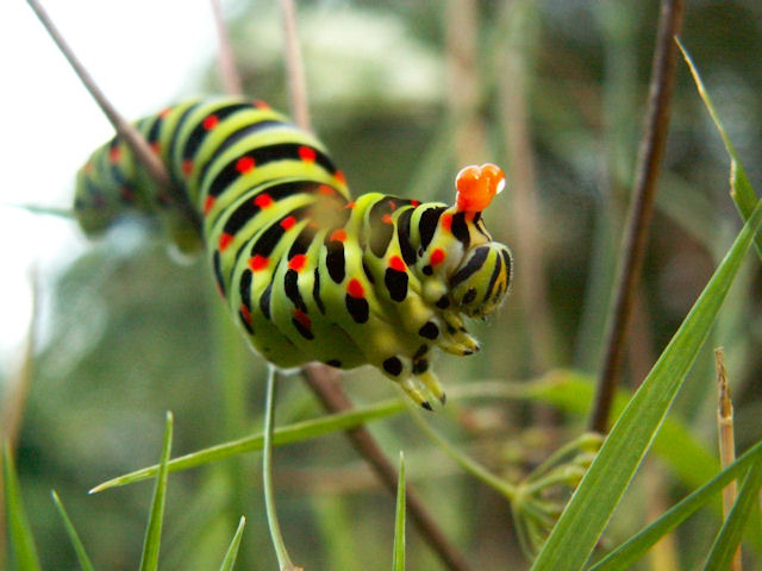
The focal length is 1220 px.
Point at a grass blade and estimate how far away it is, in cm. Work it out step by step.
Pixel: (737, 169)
Edge pixels: (678, 38), (761, 255)
Size in the image = sqrt((761 - 678)**2 + (255 - 38)**2) = 232 px
Physical size ~ 1.5 cm
Depth = focal length * physical size / size in the image = 1220 * 1.5 / 232 = 7.9 cm
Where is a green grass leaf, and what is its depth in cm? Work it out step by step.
Pixel: (257, 440)
Edge pixels: (91, 490), (403, 405)
Size in the image = sqrt((403 - 91)**2 + (490 - 405)**2) = 323 px
Physical size ~ 2.6 cm
Depth = focal length * physical size / size in the image = 1220 * 2.6 / 323 = 9.8 cm
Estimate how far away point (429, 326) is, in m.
0.084
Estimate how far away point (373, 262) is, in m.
0.084
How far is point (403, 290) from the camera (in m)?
0.082
